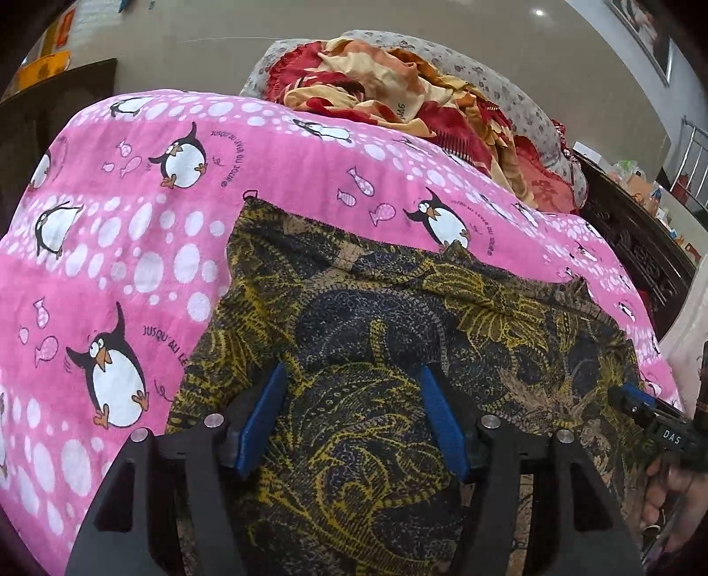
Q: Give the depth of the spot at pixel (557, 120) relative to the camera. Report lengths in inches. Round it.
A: approximately 32 in
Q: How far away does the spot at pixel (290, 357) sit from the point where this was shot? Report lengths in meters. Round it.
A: approximately 0.11 m
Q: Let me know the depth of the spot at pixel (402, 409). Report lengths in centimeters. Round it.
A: approximately 10 cm
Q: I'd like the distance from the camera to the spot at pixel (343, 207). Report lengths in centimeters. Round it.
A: approximately 16 cm
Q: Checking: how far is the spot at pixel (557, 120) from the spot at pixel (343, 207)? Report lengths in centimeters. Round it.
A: approximately 142 cm
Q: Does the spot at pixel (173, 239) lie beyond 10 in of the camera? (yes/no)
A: no
